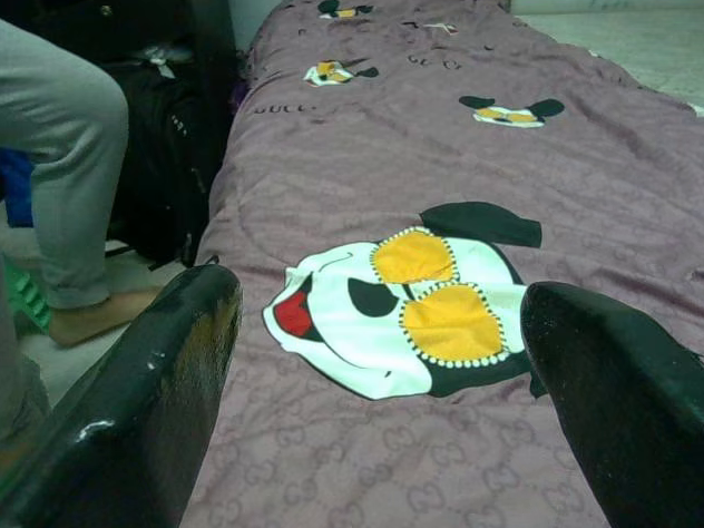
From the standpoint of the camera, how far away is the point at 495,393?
25.5cm

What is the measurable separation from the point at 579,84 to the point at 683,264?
1.534 ft

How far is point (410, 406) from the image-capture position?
0.249m

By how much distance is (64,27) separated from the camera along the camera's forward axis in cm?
90.8

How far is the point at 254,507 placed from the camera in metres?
0.206

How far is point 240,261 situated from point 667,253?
34.5 cm

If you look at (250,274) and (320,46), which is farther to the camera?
(320,46)

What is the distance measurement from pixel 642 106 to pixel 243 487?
2.254ft

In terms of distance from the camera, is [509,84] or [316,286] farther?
[509,84]

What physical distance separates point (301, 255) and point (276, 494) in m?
0.203

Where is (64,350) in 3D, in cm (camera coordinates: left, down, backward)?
(55.8, 16.7, -87.9)

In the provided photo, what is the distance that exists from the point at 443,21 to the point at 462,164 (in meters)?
0.712

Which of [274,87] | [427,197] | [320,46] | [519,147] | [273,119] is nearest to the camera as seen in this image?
[427,197]

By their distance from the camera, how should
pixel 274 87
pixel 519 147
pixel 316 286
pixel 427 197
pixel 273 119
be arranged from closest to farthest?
1. pixel 316 286
2. pixel 427 197
3. pixel 519 147
4. pixel 273 119
5. pixel 274 87

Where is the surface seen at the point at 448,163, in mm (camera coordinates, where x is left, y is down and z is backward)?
(-108, -113, -503)

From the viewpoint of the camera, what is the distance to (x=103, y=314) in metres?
0.857

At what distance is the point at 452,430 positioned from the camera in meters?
0.228

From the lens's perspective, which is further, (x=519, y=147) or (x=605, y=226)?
(x=519, y=147)

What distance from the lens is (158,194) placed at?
37.13 inches

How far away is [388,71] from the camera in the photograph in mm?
786

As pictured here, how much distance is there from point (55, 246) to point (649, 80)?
3.432 feet

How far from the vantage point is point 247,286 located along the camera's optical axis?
35.1 cm

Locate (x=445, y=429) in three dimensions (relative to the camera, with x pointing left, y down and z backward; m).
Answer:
(-0.047, 0.084, -0.229)
